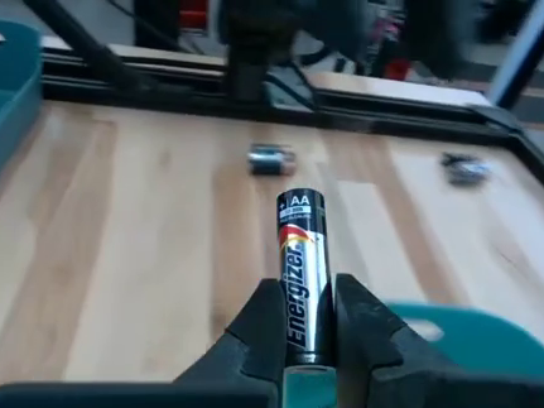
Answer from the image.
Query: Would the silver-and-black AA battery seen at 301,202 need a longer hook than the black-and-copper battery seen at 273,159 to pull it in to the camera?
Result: no
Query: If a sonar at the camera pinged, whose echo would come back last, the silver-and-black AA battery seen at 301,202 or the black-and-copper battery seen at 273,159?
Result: the black-and-copper battery
